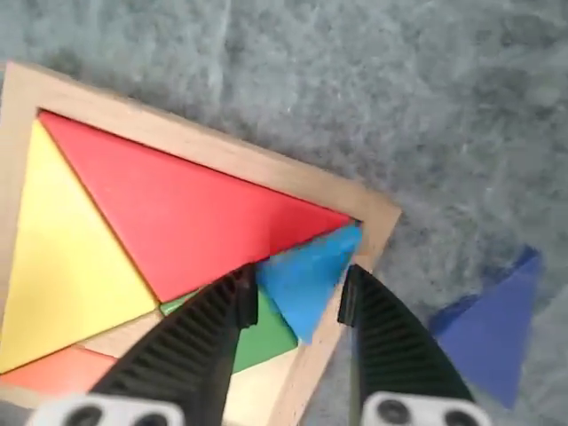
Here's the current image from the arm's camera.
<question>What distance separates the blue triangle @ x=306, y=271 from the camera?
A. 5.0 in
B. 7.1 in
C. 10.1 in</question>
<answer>A</answer>
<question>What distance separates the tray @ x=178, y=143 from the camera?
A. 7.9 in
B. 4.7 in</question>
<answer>B</answer>
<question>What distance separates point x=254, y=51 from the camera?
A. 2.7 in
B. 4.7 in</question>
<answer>B</answer>
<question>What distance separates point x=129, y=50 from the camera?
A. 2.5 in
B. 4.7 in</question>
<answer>B</answer>
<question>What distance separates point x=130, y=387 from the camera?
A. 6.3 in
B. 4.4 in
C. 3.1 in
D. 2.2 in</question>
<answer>C</answer>
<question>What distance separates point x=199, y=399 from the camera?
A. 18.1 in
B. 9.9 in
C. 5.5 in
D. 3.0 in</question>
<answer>D</answer>
